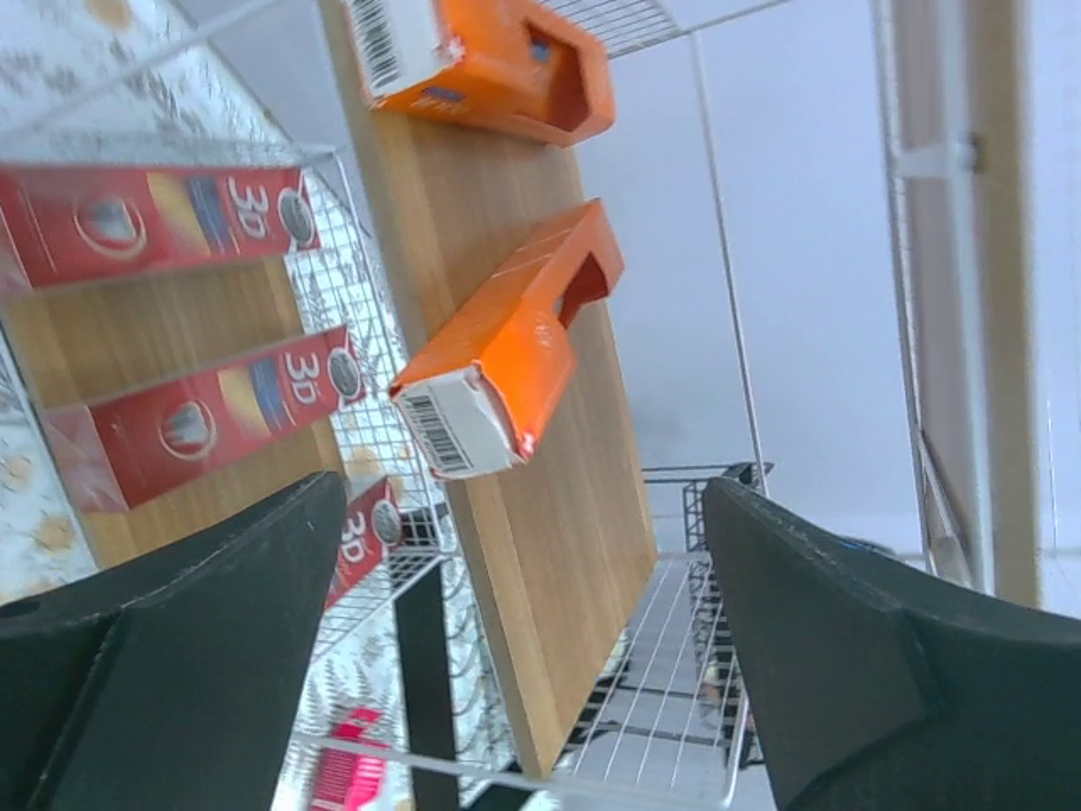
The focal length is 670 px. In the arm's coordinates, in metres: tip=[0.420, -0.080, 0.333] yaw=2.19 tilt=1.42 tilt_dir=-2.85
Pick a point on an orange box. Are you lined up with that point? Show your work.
Orange box: at (478, 396)
Spot straight below the gripper: left of the image
Gap right in the image ≈ 0.019 m
Gap up in the image ≈ 0.033 m
Image right, in the arm's axes = (cos(yaw), sin(yaw)) = (cos(2.19), sin(2.19)) = (-0.580, 0.814)
Image up, in the arm's axes = (-sin(yaw), cos(yaw)) = (-0.814, -0.580)
Move = gap right · image right + gap up · image up = 0.019 · (-0.580, 0.814) + 0.033 · (-0.814, -0.580) = (-0.038, -0.004) m
Target = tip + move = (0.420, -0.080) + (-0.038, -0.004) = (0.382, -0.084) m
Length of the move = √((-0.038)² + (-0.004)²) = 0.038 m
Lined up (within 0.02 m)? 0.038 ≥ 0.02, so no
